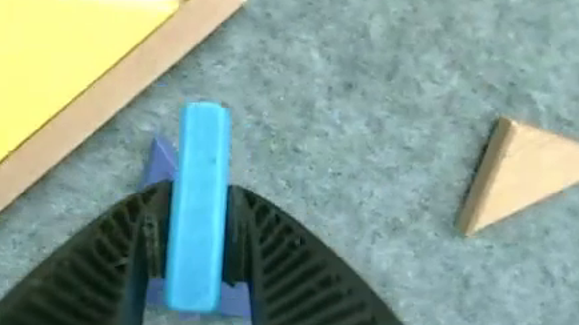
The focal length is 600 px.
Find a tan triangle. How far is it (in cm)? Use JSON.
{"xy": [526, 169], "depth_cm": 16.4}
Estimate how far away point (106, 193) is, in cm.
17.3
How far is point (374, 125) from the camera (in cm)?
17.0
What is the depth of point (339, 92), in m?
0.169
